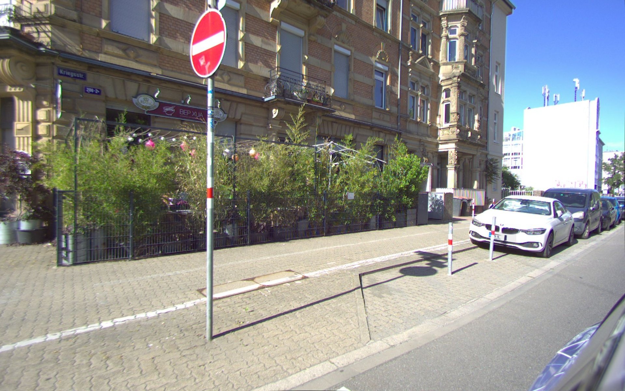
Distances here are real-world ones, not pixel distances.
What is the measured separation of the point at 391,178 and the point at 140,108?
8426 millimetres

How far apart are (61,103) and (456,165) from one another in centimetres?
1821

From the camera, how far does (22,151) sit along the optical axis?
7639 mm

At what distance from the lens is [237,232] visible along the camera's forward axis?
304 inches

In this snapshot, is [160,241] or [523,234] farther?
[523,234]

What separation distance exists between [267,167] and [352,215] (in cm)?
353

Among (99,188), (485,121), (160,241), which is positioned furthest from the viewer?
(485,121)

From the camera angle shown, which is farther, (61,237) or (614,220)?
(614,220)

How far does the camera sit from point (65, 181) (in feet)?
19.7

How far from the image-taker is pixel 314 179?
9361 mm

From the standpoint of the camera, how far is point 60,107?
25.2 feet

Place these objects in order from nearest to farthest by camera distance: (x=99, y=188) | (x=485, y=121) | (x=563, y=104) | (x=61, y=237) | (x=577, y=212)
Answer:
(x=61, y=237)
(x=99, y=188)
(x=577, y=212)
(x=485, y=121)
(x=563, y=104)

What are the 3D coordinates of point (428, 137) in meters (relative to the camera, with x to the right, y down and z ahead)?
(6.87, -2.98, 18.53)

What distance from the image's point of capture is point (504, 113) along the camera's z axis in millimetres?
25929

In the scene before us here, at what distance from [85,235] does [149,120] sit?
4743mm

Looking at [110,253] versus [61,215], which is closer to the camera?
[61,215]

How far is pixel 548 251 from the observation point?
25.5 ft

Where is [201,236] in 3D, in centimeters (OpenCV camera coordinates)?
(-231, 93, 700)

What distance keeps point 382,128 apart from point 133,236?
499 inches

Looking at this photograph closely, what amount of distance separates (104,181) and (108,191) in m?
0.26

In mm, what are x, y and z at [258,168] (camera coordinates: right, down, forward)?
(-1214, -553, 7968)

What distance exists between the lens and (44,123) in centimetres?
785

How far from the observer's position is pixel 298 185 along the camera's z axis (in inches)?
355
